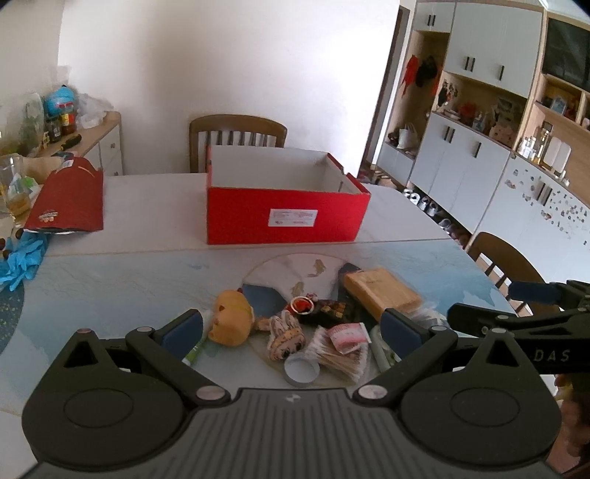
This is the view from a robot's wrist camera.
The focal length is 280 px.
Q: Should a claim that the yellow plush toy takes up less space than the red box near (265, 195) be corrected?
A: no
Q: Claim one says the red box near (265, 195) is the smaller object; claim two says the yellow plush toy is the smaller object. Which is right, claim one or claim two?
A: claim two
